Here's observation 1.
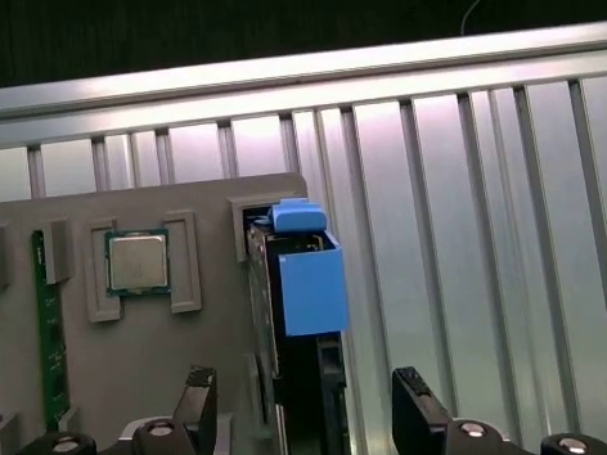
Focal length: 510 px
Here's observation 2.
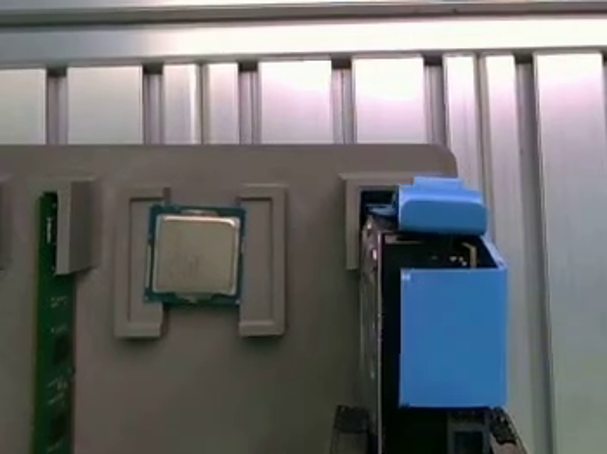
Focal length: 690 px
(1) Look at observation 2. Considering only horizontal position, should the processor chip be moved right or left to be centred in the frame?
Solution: Right
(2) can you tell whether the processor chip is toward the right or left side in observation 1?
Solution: Left
